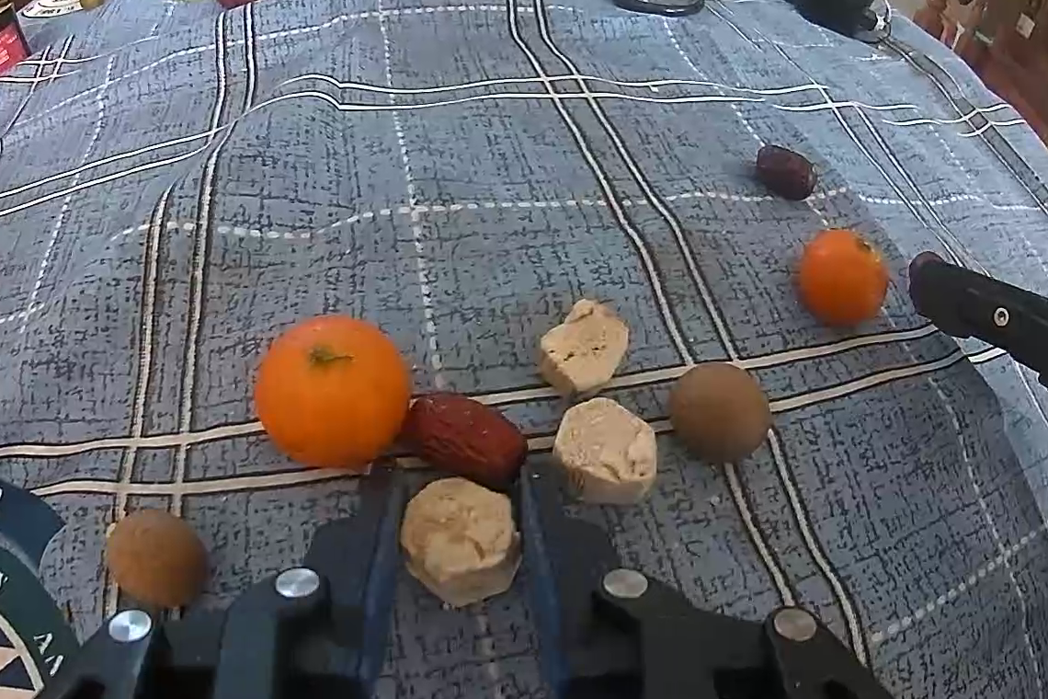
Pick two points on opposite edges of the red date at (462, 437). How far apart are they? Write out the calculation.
True size ≈ 2.8 cm
Opposite edges: (405, 418), (525, 459)
Size in the image = sqrt((525 - 405)^2 + (459 - 418)^2) = 127 px
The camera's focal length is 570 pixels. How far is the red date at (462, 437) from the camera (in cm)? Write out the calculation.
Depth = focal length * true size / size in the image = 570 * 2.8 / 127 = 12.6 cm
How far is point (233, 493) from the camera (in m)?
0.124
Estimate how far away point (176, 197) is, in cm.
16.3
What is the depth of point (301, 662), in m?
0.063
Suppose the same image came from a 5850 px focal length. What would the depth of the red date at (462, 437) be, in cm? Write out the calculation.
Depth = focal length * true size / size in the image = 5850 * 2.8 / 127 = 129.0 cm
